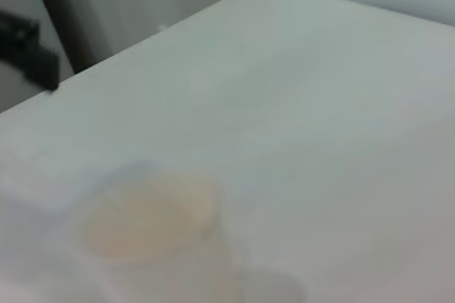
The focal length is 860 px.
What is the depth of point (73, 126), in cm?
74.9
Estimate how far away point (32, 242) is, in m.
0.598
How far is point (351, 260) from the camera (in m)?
0.478
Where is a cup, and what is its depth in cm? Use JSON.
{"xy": [163, 275], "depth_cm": 39.8}
